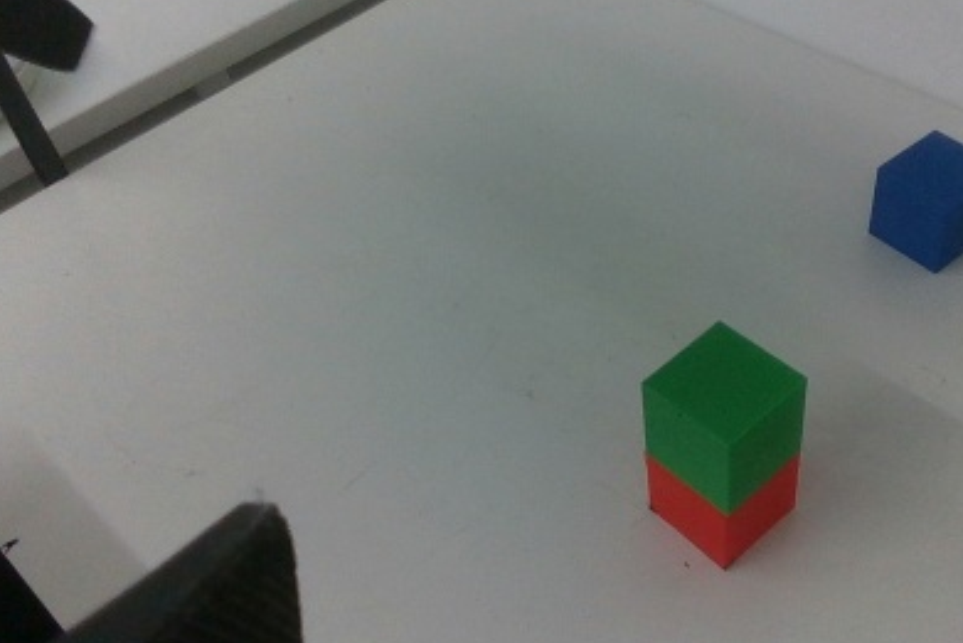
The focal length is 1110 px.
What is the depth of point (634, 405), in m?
0.58
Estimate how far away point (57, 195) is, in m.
0.74
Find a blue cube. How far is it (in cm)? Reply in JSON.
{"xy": [937, 183], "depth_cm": 61.5}
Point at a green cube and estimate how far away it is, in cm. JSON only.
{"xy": [725, 392], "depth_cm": 45.7}
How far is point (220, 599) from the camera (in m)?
0.10
